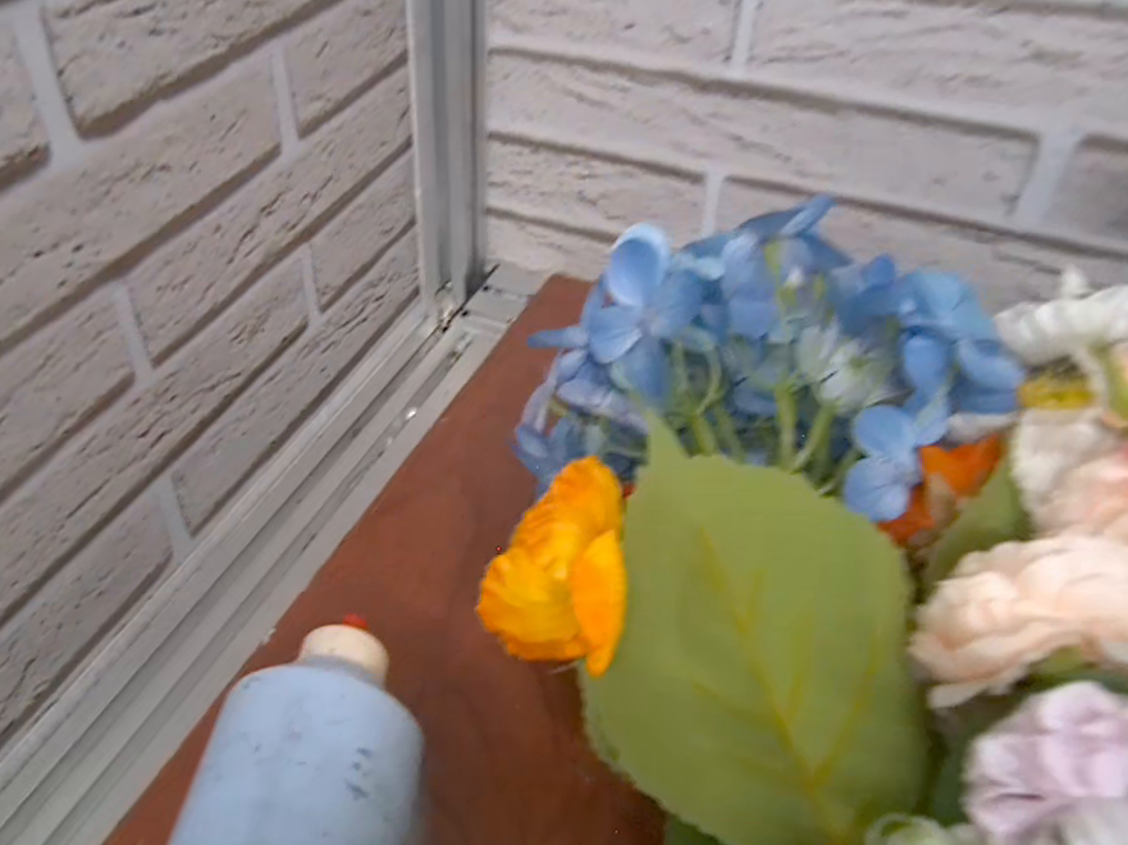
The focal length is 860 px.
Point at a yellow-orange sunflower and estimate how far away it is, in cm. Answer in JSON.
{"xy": [549, 590], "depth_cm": 24.7}
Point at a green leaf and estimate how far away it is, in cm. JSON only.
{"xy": [756, 702], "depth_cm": 24.4}
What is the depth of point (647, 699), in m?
0.252
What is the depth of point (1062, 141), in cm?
39.0
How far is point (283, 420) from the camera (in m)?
0.458
